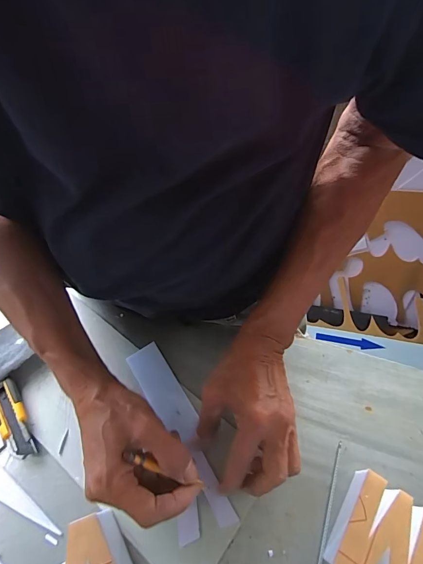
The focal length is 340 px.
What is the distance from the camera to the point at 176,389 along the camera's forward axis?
397 millimetres

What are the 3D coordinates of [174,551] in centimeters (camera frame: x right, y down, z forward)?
(-3.4, 25.0, 32.7)

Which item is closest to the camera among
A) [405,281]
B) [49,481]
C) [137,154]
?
[137,154]

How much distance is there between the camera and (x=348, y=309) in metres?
1.164

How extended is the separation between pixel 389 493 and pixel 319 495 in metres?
0.069

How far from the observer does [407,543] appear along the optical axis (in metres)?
0.286

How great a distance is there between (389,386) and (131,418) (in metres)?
0.289

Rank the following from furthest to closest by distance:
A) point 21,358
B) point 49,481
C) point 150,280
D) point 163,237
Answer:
point 21,358, point 49,481, point 150,280, point 163,237

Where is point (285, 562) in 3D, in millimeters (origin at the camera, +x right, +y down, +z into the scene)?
(69, 257, 318)

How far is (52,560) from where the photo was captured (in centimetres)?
33.3

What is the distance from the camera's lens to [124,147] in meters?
0.218

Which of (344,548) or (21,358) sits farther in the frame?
(21,358)

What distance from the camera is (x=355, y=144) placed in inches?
12.06

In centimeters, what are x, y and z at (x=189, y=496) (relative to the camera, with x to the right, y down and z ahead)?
(-1.8, 17.8, 29.0)

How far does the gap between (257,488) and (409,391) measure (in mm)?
207

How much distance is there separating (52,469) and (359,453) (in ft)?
1.056

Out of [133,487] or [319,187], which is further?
[319,187]

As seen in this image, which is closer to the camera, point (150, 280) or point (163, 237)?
point (163, 237)

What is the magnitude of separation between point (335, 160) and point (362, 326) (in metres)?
0.973

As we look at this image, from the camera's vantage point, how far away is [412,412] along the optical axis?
0.374m

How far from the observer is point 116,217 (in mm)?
258

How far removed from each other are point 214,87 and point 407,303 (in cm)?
116.5

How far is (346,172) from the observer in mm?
306
